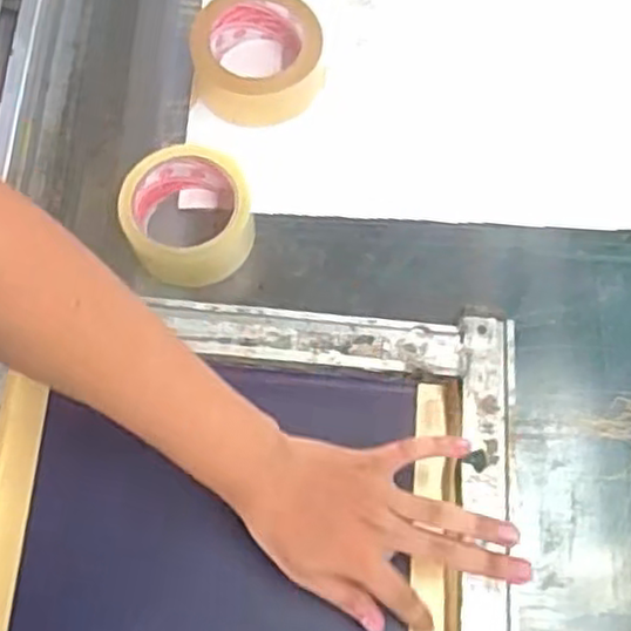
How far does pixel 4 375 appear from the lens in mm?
566

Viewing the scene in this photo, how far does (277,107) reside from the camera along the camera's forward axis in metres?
0.667

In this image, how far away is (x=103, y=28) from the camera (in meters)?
0.725

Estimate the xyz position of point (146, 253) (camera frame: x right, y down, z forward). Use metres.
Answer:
(-0.128, -0.046, 0.615)

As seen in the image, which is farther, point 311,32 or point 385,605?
point 311,32

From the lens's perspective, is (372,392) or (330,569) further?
(372,392)

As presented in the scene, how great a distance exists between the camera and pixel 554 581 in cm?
56.7

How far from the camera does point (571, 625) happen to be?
55.8 centimetres

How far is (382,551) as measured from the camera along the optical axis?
514 millimetres

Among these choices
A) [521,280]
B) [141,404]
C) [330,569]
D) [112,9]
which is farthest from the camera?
[112,9]

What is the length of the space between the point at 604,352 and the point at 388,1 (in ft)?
1.234

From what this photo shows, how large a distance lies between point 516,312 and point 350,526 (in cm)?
22.3

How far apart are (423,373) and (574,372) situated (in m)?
0.120

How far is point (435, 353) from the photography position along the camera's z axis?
1.960 feet

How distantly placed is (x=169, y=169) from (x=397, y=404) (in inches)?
9.99

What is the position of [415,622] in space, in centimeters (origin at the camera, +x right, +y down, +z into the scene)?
(6.5, 19.8, 52.7)

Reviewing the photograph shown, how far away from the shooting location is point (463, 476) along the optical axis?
0.565m

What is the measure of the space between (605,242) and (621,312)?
0.059 m

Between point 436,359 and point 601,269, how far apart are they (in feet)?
0.531

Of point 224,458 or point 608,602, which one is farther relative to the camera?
point 608,602

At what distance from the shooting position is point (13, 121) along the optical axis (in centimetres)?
70.0

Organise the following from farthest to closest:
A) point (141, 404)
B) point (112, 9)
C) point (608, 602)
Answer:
point (112, 9) → point (608, 602) → point (141, 404)

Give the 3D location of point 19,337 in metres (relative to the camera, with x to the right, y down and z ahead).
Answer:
(-0.149, 0.011, 0.409)
